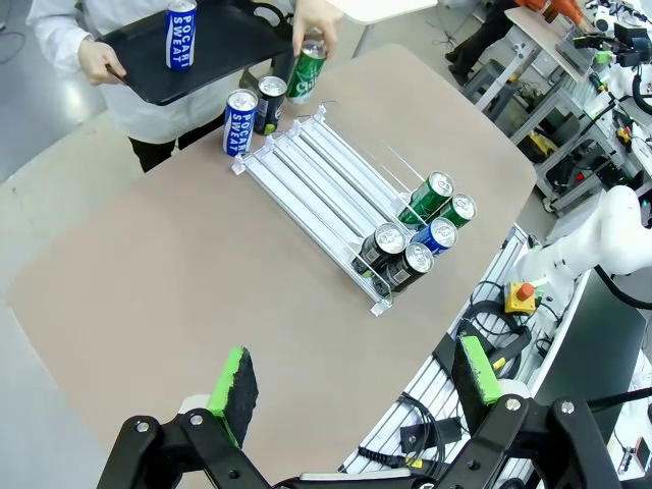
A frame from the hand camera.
Is the gap between the camera and the surface at (394,122) smaller than 40 cm?
=> No
depth from camera for the surface at (474,122)
[centimetres]
=> 94.0 cm
I'd like the distance from the camera to the surface at (35,102). [centimetres]
=> 149.6 cm
How far are the surface at (618,204) and the surface at (62,90) from each other in centimetres?
=> 249.1 cm
Give me the depth of the surface at (253,193). [centimetres]
=> 65.5 cm
is the surface at (607,319) closer than 47 cm to the camera
=> No
